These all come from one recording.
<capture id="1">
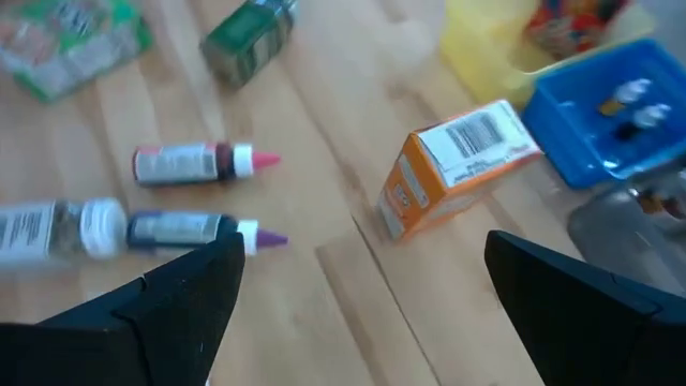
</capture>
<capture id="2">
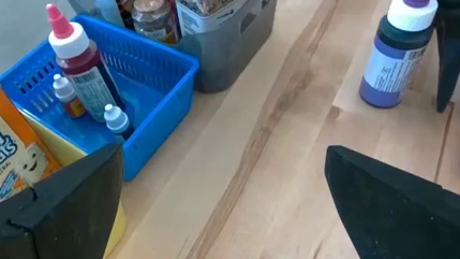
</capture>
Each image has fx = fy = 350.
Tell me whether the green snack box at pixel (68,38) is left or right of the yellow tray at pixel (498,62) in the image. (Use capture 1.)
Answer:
left
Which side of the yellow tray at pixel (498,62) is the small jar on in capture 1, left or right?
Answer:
left
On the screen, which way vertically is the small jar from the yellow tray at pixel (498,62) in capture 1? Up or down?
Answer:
down
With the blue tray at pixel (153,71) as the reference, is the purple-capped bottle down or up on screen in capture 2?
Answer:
up
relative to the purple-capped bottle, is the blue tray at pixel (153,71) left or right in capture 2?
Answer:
left
